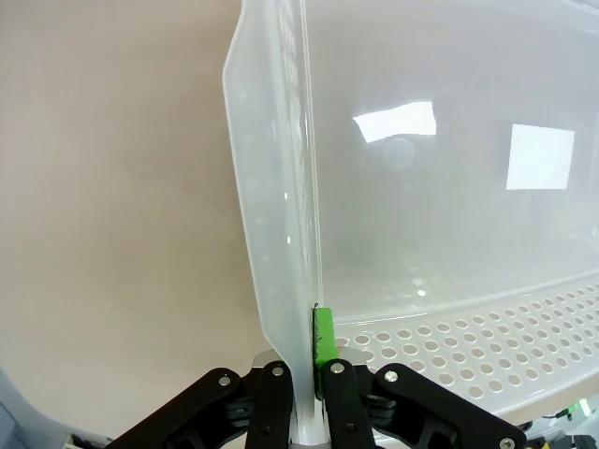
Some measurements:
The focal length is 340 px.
Which one is deeper in the image, point [458, 265] or point [187, 118]?
point [458, 265]

Camera distance of point [39, 427]? (in cm) Just the number.
26.9

Give me the range from the camera to point [140, 85]. (in cm) Just the number.
14.0

I'm trying to figure out if point [109, 48] or point [65, 172] is closer to the camera. Which?
point [109, 48]

How far is point [173, 145] from me, looking through this camera? (in cm) Just the number.
15.4

Distance from point [458, 265] to point [39, 427]? (in cm) Just the number.
45.8

